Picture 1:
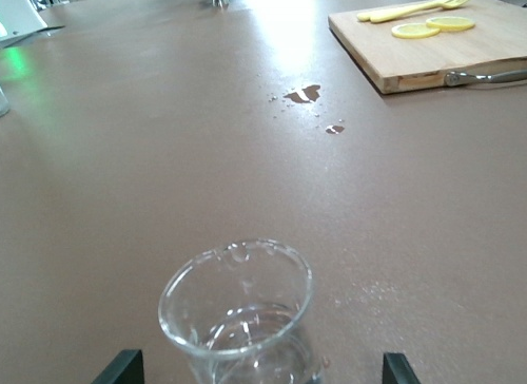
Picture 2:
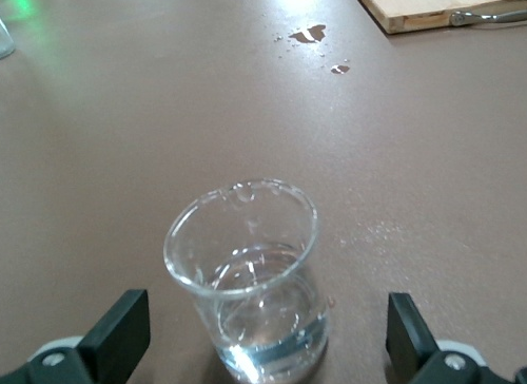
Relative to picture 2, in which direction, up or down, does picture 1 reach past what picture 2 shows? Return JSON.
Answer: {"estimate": "up"}
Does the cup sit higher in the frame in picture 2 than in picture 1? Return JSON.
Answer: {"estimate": "yes"}
